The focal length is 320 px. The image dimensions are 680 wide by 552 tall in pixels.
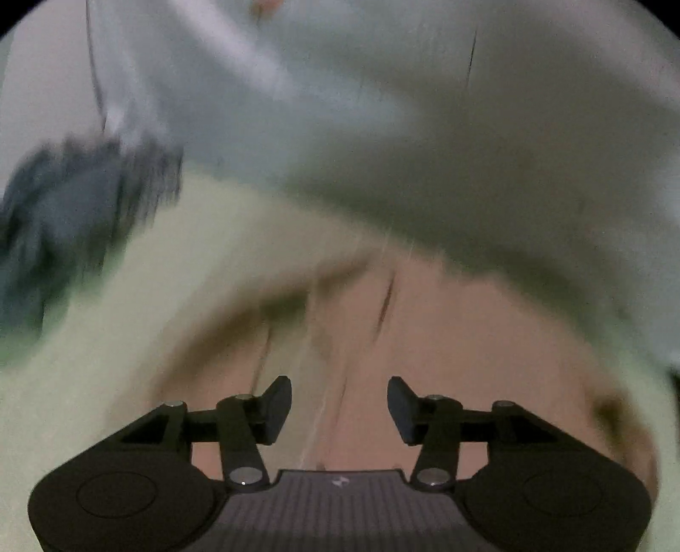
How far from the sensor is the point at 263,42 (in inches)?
10.82

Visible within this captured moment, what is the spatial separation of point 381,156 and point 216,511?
0.363 metres

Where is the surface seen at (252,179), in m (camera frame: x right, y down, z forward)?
(-0.146, -0.200, 0.471)

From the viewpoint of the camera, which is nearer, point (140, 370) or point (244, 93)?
point (140, 370)

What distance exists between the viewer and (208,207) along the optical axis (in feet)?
1.406

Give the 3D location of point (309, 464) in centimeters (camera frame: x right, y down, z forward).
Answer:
(-2.7, 13.2, 23.4)

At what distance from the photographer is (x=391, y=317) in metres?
0.354

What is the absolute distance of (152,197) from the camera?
40.7 cm

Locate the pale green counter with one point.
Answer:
(106, 360)

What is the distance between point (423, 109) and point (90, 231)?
38.6 centimetres

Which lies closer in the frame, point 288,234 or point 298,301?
point 298,301

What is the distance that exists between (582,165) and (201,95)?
0.503m

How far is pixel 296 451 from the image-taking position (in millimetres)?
240

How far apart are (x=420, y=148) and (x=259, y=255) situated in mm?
229

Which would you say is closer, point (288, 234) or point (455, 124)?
point (455, 124)

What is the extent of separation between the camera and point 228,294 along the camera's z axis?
1.091 ft

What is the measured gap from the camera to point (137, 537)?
0.034 metres

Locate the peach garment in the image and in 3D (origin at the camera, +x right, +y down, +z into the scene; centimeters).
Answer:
[467, 340], at (14.7, 4.4, 35.1)

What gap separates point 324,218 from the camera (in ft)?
1.481
